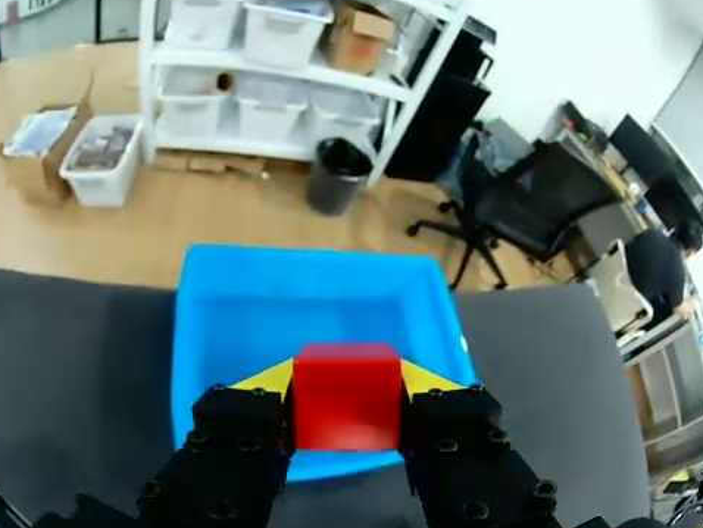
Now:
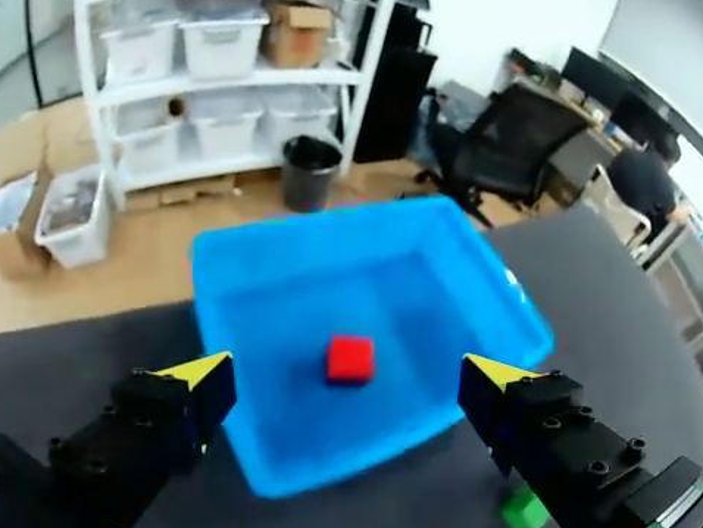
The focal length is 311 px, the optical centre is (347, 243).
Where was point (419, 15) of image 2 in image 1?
[483, 47]
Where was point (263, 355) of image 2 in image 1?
[227, 356]
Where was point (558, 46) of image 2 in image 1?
[612, 109]
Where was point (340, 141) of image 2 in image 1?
[376, 153]
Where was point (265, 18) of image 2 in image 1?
[330, 17]
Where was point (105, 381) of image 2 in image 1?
[89, 340]
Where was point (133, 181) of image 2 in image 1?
[166, 140]
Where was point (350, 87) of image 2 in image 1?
[398, 103]
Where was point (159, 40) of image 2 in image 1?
[222, 13]
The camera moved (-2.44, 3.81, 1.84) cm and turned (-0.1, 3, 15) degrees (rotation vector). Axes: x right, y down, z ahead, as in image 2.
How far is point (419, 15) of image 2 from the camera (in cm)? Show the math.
In image 1: (483, 47)
Lens distortion: too large to triangulate
Depth ≈ 136.3 cm
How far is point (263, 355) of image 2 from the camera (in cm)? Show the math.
In image 1: (227, 356)
Lens distortion: too large to triangulate
Depth ≈ 21.7 cm
